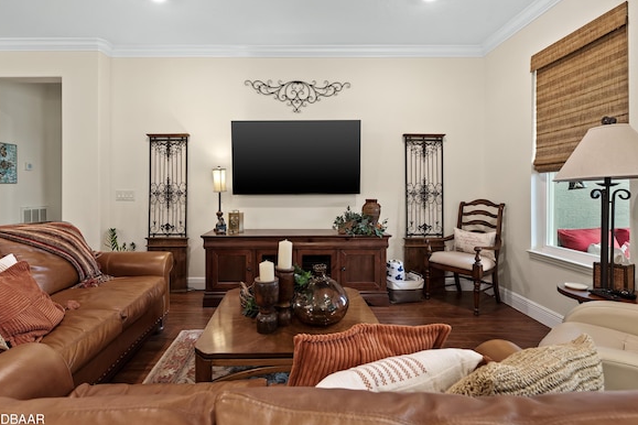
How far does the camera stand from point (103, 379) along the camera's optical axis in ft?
6.10

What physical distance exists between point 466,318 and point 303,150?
2.38 m

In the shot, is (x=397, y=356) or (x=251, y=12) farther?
(x=251, y=12)

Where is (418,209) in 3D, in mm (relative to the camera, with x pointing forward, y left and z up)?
(4077, -1172, 34)

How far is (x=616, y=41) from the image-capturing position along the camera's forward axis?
2.37 metres

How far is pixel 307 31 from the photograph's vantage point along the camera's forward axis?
3570 mm

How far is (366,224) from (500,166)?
1.59 m

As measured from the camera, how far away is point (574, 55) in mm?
2735

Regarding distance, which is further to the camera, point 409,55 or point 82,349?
point 409,55

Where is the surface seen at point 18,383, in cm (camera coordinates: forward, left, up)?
(93, 83, -47)

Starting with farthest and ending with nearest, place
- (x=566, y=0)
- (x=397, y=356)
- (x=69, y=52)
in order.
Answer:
(x=69, y=52), (x=566, y=0), (x=397, y=356)

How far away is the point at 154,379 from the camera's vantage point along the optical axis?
2.05m

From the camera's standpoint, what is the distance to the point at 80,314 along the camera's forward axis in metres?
1.85

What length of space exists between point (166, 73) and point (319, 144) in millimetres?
1957

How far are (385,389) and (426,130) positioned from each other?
12.4 ft

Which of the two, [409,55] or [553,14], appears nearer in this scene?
[553,14]

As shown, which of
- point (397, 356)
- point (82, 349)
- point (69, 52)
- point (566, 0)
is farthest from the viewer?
point (69, 52)

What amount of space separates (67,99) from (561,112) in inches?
191

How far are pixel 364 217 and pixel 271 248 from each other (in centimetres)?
101

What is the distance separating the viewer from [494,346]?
3.86 feet

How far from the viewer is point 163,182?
395 cm

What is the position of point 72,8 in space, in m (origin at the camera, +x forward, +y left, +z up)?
(3.04, 2.27, 1.88)

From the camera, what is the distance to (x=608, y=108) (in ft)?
8.01
